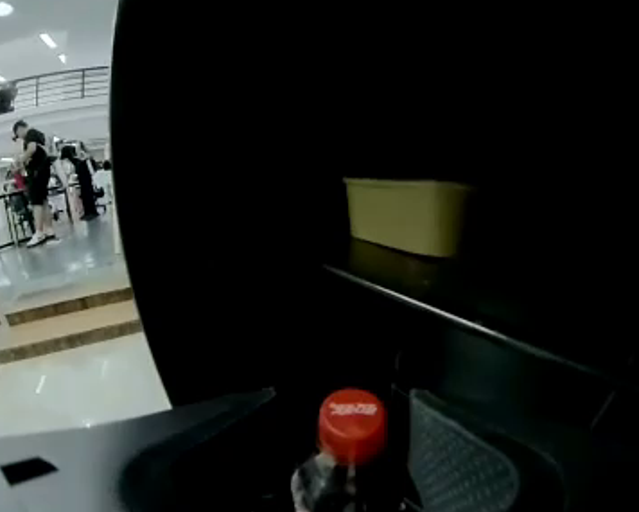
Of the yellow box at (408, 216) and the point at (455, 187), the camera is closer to the point at (455, 187).
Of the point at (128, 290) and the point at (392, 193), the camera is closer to the point at (392, 193).
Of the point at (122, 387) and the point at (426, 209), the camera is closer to the point at (426, 209).
